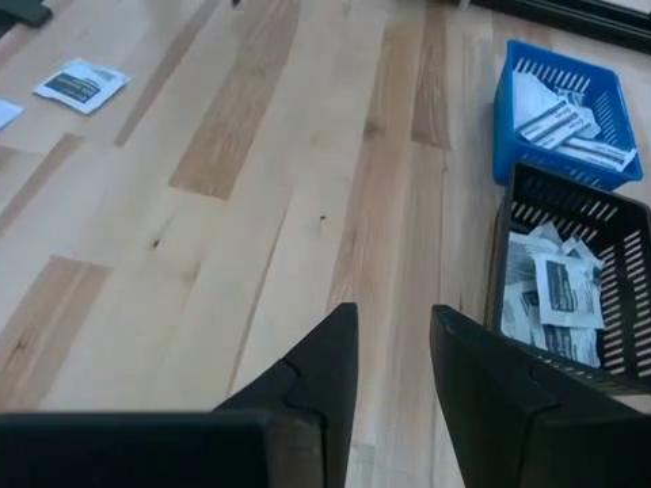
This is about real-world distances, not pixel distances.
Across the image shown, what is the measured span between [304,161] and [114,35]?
0.718 feet

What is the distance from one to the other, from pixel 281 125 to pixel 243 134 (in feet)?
0.11

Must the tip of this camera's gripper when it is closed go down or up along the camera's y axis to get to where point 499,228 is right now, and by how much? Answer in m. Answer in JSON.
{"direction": "up", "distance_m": 0.031}

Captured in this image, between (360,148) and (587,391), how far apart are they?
33.2 cm

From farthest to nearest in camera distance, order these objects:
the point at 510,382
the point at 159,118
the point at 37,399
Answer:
the point at 159,118 → the point at 37,399 → the point at 510,382

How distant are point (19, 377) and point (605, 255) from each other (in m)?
0.39

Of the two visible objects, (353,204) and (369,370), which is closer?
(369,370)

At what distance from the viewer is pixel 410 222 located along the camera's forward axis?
13.34 inches

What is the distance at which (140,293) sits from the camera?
0.911 ft

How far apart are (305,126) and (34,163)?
201 mm

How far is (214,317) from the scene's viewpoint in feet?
0.90

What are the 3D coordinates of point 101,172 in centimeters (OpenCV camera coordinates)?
(-15.9, -5.1, 32.4)

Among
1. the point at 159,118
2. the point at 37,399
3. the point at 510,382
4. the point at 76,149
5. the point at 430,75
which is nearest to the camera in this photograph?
the point at 510,382

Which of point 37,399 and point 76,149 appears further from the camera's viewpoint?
point 76,149

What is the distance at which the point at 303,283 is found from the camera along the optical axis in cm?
29.6

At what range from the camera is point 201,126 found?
36.4 centimetres

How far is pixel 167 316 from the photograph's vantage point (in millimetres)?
272

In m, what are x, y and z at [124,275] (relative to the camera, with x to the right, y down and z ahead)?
(-0.125, 0.020, 0.283)

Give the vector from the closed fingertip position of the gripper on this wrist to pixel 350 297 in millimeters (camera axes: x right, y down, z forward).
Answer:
(-1, 16, 187)

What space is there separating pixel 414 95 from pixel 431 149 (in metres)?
0.07

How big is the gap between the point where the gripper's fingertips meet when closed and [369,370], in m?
0.17

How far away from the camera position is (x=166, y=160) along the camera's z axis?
1.113 ft

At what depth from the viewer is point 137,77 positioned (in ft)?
1.26

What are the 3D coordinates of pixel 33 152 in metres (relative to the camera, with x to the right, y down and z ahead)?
(-0.206, -0.065, 0.326)

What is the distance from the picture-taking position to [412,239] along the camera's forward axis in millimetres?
330

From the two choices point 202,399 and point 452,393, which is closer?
point 452,393

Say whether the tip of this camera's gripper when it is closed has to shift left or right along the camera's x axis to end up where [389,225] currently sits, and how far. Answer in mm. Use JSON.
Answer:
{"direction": "right", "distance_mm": 31}
